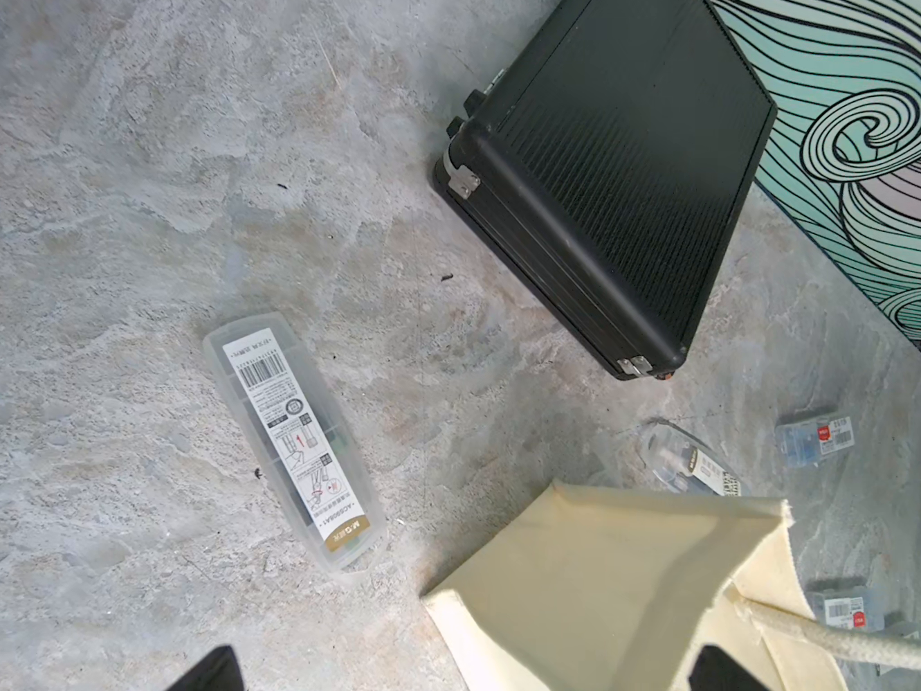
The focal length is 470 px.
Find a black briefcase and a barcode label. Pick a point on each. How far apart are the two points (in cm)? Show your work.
Black briefcase: at (596, 168), depth ≈ 30.9 cm
Barcode label: at (268, 367), depth ≈ 23.8 cm
Offset in the image plane ≈ 22.7 cm
Depth offset = 30.9 - 23.8 = 7.1 cm
Distance = √(offset in the image plane² + depth offset²) = √(22.7² + 7.1²) = 23.8 cm
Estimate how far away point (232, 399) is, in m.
0.234
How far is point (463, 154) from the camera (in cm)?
27.6
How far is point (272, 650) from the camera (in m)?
0.240
